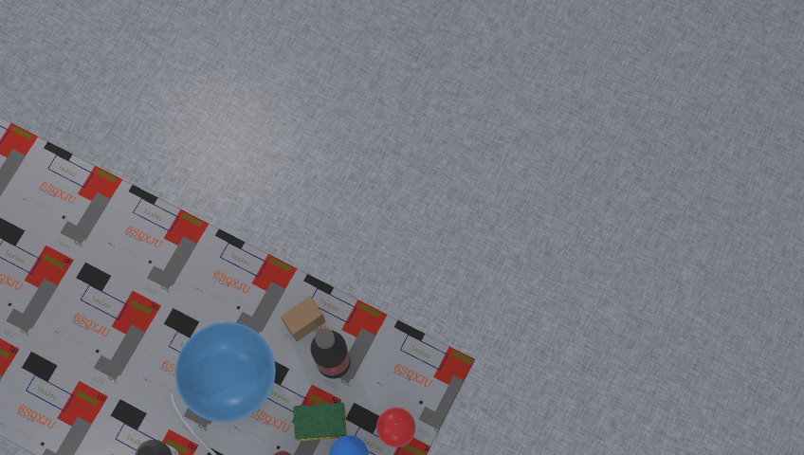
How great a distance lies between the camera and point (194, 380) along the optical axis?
2.159 meters

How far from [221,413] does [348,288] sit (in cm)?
108.3

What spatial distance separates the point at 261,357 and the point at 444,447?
1.030 m

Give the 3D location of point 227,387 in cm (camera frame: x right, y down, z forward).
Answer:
(-30.8, 28.1, 217.1)

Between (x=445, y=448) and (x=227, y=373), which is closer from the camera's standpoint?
(x=227, y=373)

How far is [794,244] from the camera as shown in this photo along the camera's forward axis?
321.4 centimetres

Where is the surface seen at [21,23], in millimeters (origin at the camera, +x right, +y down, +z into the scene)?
(-1049, -563, 3403)

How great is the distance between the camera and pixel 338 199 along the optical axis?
10.687ft

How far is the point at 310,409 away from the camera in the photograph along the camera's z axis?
2.127 m

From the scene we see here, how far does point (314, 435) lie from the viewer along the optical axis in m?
2.115

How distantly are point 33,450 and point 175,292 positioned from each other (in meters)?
0.366

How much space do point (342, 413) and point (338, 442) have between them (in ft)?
0.177

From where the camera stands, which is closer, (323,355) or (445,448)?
(323,355)

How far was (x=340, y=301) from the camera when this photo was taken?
2.215 meters

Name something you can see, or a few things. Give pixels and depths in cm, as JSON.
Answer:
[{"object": "box", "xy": [303, 318], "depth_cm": 213.6}, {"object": "sponge", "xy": [319, 421], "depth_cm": 212.2}]

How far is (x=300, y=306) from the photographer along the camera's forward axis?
2142mm

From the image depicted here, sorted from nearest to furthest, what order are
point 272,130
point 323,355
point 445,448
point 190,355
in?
point 323,355 < point 190,355 < point 445,448 < point 272,130

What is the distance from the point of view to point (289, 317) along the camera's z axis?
84.14 inches
